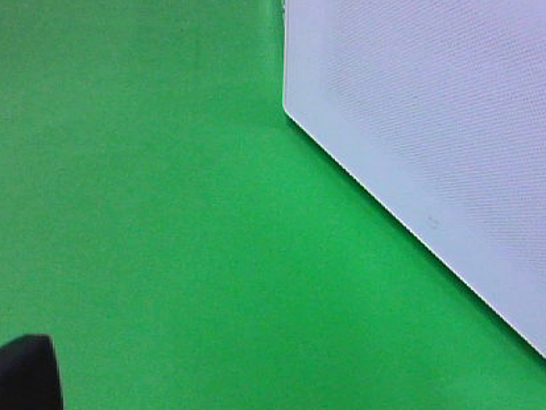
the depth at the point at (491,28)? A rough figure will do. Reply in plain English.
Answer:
In this image, the depth of the point at (491,28) is roughly 30 cm.
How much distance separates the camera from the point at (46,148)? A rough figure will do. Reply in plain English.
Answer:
In camera coordinates, the point at (46,148) has a depth of 50 cm.
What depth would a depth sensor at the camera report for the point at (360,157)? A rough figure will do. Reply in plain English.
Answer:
Looking through the camera, the point at (360,157) is about 44 cm away.
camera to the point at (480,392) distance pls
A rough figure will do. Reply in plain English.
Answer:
In this image, the depth of the point at (480,392) is roughly 37 cm.
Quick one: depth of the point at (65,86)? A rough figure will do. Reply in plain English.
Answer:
The camera is separated from the point at (65,86) by 55 cm.
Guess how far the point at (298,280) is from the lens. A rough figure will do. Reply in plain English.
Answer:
The camera is separated from the point at (298,280) by 42 cm.
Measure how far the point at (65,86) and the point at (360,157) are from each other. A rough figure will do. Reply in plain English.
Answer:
The real-world distance between the point at (65,86) and the point at (360,157) is approximately 26 cm.
